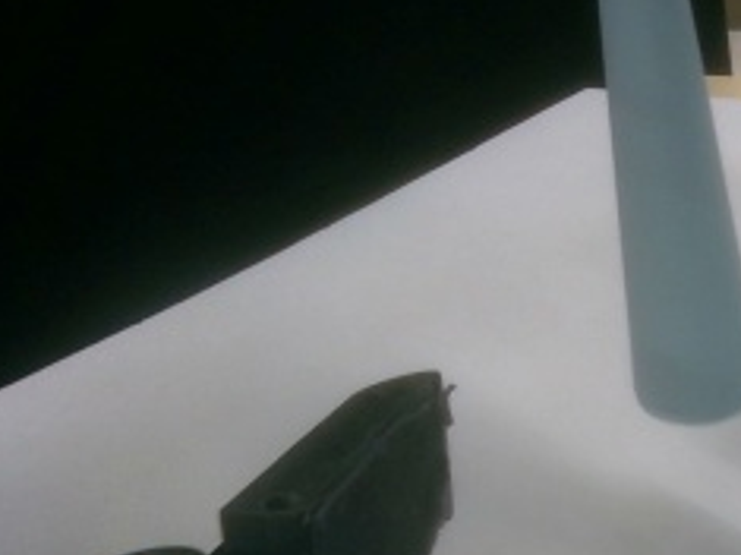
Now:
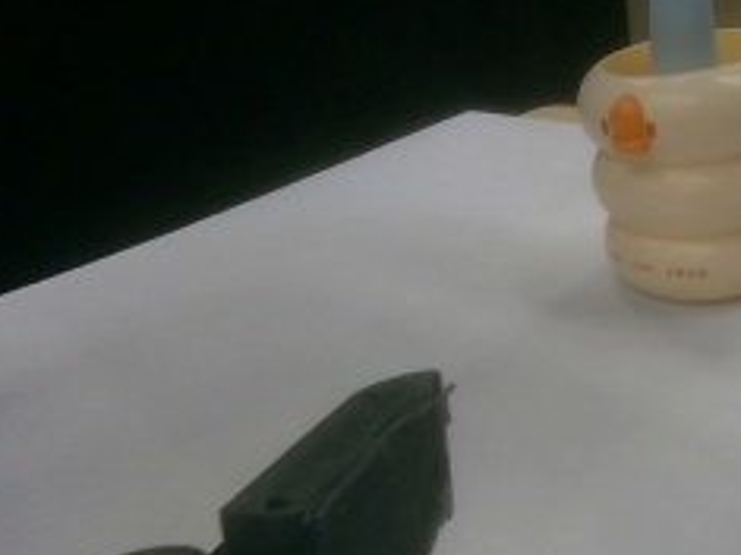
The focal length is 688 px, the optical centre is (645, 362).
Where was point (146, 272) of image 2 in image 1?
[260, 307]
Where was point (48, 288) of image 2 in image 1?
[156, 329]
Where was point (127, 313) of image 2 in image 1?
[245, 364]
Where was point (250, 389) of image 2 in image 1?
hidden
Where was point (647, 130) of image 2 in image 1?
out of view
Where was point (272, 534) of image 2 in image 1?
on the gripper
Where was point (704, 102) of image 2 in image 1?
out of view
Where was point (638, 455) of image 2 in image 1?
out of view
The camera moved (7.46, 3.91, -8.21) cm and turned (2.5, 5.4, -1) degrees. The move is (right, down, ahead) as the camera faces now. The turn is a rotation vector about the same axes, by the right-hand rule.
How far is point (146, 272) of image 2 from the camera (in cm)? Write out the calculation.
Match in image 1: (260, 307)
Lens distortion: small
Corrected for the turn = (260, 307) rotated by (-2.5, -5.4, 1) degrees = (172, 327)
Disparity in y = 327 - 272 = 55 px
Pixels from centre = 327 - 362 = -35 px
Depth = (focal length * move down - pixels from centre * move ahead) / disparity = (688 * 3.91 - (-35) * (-8.21)) / 55 = (2690.08 - 287.35) / 55 = 2402.73 / 55 = 43.7 cm
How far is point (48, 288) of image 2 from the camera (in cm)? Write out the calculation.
Match in image 1: (156, 329)
Lens distortion: small
Corrected for the turn = (156, 329) rotated by (-2.5, -5.4, 1) degrees = (52, 348)
Disparity in y = 348 - 288 = 60 px
Pixels from centre = 348 - 362 = -14 px
Depth = (focal length * move down - pixels from centre * move ahead) / disparity = (688 * 3.91 - (-14) * (-8.21)) / 60 = (2690.08 - 114.94) / 60 = 2575.14 / 60 = 42.9 cm
